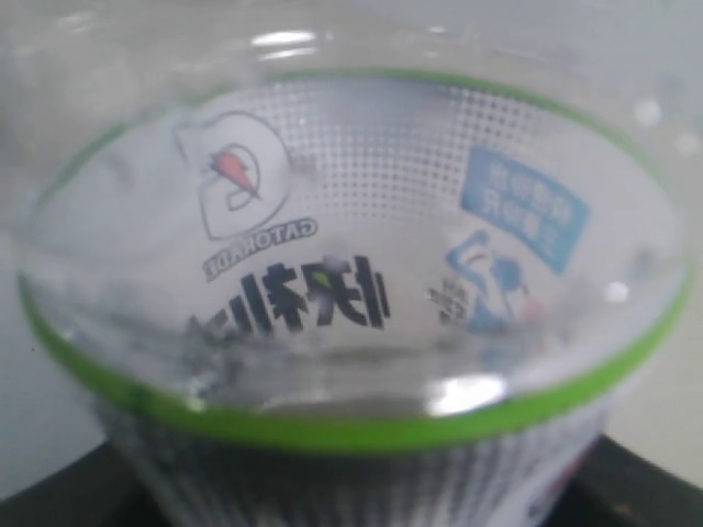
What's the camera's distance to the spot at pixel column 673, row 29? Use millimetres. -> 384 mm
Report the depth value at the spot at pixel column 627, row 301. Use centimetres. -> 26.4 cm
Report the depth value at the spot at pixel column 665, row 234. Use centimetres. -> 30.0 cm
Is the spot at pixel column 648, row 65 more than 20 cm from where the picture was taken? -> Yes
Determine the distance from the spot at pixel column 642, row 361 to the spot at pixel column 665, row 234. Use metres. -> 0.097 m
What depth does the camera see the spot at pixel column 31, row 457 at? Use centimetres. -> 19.6 cm
